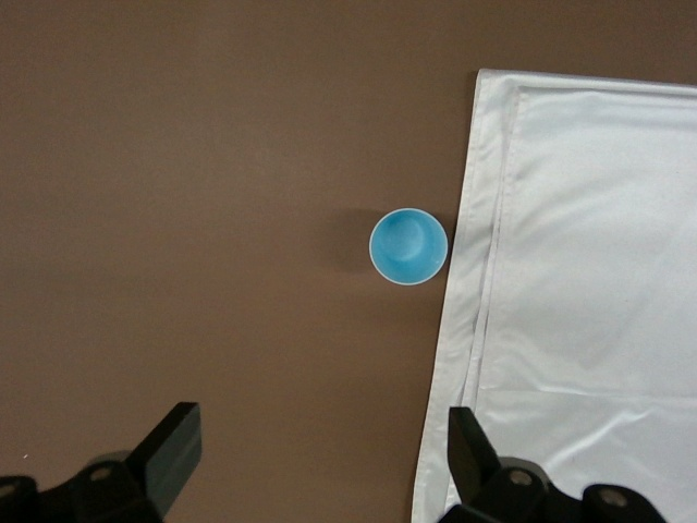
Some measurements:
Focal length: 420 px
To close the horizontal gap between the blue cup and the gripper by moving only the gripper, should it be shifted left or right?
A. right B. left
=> A. right
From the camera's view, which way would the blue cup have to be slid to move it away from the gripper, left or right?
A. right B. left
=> A. right
